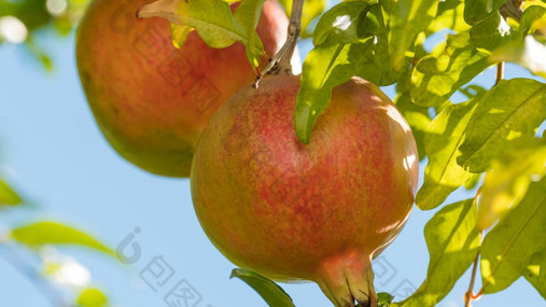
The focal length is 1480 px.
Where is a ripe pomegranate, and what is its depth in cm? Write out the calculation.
Pixel: (307, 185)
Edges: (197, 149), (406, 218)
Size in pixels = sqrt((406 - 197)^2 + (218 - 149)^2) = 220 px
Real size: about 8.1 cm
Depth = focal length * real size / size in pixels = 1480 * 8.1 / 220 = 54.5 cm
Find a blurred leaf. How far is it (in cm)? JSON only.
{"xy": [443, 257], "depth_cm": 60.8}
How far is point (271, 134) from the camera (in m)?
0.540
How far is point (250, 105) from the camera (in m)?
0.551
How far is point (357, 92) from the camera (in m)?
0.555
